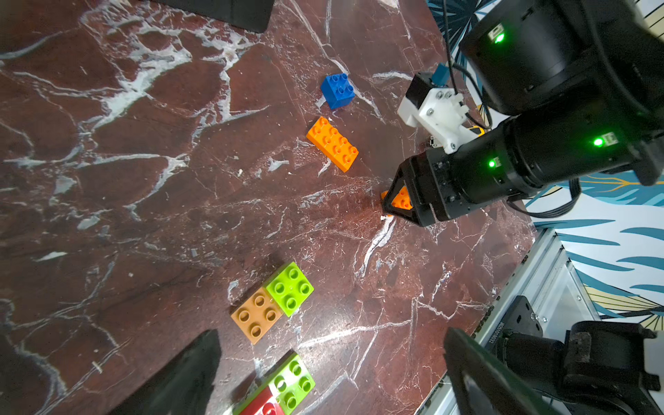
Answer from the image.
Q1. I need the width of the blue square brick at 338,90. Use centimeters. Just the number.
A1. 3.7

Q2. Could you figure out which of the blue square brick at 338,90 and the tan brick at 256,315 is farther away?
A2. blue square brick

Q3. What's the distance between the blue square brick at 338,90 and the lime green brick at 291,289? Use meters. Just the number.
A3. 0.225

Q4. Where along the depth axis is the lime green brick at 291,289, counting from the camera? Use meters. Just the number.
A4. 0.204

